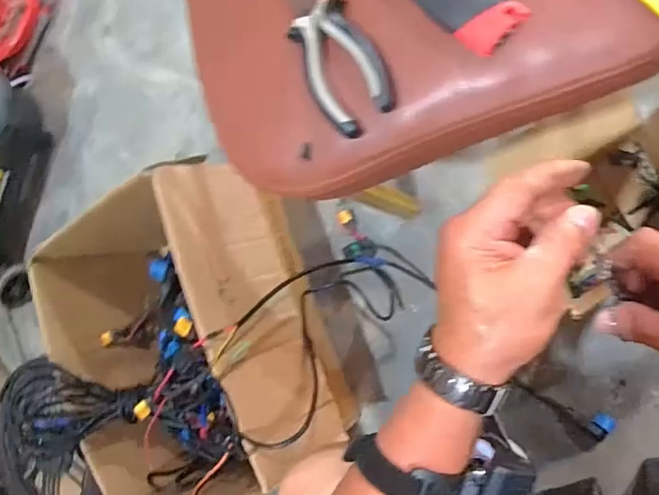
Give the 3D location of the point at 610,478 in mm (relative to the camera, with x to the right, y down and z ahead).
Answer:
(389, 346, 725)

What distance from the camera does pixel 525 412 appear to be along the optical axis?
77.1cm

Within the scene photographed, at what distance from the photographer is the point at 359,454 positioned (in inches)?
13.32

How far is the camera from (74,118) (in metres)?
1.186

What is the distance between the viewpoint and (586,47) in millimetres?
312

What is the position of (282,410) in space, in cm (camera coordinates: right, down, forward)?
(-6.4, 19.0, 67.5)

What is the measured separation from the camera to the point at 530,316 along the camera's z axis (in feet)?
0.939

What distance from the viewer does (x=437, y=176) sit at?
778 millimetres

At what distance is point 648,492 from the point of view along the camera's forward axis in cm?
66.1

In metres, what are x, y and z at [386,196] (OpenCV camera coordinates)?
(0.080, -0.071, 0.803)

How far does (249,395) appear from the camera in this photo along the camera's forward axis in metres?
0.656

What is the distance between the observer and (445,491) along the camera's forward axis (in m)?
0.313
